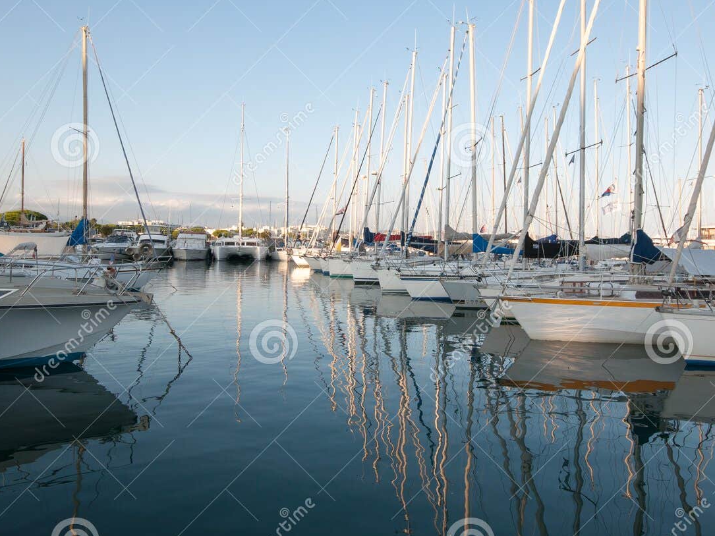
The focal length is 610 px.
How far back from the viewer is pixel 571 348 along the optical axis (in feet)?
56.2

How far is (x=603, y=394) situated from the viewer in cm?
1247

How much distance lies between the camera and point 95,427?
1001 centimetres

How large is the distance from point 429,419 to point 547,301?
792cm

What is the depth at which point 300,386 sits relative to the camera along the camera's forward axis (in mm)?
12970

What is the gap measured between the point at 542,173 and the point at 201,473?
14.1m

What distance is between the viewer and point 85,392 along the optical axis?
12139 mm

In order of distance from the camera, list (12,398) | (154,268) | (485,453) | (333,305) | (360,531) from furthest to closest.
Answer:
1. (333,305)
2. (154,268)
3. (12,398)
4. (485,453)
5. (360,531)

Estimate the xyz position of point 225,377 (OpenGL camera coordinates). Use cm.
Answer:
(-287, -238, -1344)

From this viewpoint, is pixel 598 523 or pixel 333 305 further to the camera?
pixel 333 305

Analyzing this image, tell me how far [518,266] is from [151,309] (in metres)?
16.1

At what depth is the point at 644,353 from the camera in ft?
53.7

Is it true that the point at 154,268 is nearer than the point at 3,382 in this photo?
No

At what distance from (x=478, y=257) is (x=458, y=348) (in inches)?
495

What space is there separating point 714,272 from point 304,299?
62.1ft

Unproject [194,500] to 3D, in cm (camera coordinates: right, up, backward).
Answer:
(-189, -270, -721)

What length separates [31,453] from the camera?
879cm

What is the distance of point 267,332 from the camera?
2020cm

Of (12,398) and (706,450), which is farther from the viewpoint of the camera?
(12,398)

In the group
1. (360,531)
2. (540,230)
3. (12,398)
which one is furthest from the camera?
(540,230)

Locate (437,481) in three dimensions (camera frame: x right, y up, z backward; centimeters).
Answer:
(103, -274, -790)

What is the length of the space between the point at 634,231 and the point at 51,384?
16.8 metres

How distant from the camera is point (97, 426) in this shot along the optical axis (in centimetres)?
1004
